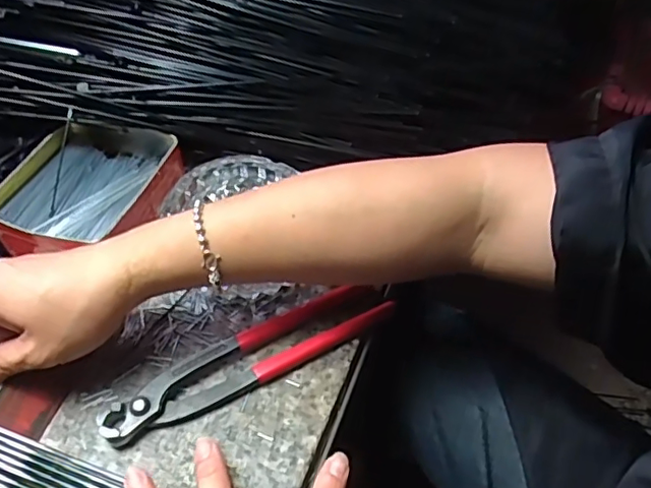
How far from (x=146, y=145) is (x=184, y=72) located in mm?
72

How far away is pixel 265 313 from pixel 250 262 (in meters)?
0.10

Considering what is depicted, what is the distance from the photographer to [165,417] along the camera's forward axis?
13.66 inches

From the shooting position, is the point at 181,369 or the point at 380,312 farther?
the point at 380,312

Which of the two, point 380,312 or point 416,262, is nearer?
point 416,262

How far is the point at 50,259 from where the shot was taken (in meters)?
0.32

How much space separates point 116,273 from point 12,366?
79mm

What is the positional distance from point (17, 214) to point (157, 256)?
170 millimetres

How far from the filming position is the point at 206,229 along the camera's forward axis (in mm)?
322

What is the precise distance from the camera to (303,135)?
46.3cm

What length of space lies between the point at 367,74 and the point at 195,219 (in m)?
0.22

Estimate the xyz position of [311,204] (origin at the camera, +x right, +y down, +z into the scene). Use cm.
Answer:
(-0.7, -2.1, 31.4)

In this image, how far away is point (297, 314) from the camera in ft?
1.30

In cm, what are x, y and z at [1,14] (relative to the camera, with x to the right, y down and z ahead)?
(-25.0, -17.7, 44.8)

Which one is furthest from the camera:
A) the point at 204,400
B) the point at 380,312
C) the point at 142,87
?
the point at 142,87

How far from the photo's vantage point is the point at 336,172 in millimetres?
328

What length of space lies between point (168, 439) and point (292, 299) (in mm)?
125

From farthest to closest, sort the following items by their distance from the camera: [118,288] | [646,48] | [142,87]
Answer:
[646,48]
[142,87]
[118,288]

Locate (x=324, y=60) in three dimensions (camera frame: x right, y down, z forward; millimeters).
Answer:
(0, -148, 469)

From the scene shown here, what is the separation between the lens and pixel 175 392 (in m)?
0.36

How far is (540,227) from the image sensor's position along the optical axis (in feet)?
0.95

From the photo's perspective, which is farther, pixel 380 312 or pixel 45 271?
pixel 380 312

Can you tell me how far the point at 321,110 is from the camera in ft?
1.50
